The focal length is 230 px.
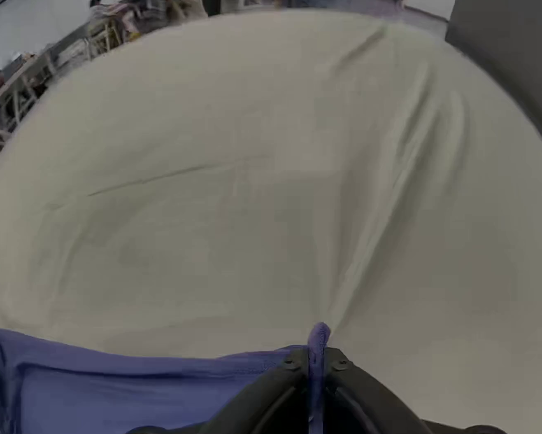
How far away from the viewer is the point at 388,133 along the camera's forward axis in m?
0.245

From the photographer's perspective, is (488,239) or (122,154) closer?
(488,239)

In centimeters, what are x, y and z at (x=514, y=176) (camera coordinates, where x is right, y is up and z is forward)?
(34.1, 7.7, 20.7)

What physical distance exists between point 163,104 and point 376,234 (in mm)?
354

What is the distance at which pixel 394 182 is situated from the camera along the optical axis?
0.685 feet

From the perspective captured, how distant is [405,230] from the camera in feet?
0.615

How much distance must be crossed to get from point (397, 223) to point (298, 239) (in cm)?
9.2

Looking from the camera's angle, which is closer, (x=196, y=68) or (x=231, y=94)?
(x=231, y=94)

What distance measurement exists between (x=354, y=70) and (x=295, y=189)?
28.1cm

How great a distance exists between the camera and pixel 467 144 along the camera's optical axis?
23.7 cm

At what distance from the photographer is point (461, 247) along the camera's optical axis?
0.175m

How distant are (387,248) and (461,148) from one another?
19.7cm

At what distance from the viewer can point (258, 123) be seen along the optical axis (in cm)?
26.7

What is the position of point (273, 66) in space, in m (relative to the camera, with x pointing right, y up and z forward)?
(-0.005, 0.255, 0.352)

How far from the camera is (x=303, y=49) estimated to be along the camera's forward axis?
0.396 m

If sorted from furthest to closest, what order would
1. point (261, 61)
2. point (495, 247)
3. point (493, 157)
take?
point (261, 61)
point (493, 157)
point (495, 247)

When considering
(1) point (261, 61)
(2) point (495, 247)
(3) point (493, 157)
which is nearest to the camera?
(2) point (495, 247)

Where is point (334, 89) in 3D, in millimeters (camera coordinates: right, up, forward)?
(83, 186, 300)

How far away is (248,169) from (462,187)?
23.6cm

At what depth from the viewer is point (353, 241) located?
0.621ft

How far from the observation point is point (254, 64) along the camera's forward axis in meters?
0.367

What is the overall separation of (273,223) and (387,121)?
19.7 cm

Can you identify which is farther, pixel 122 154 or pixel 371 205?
pixel 122 154
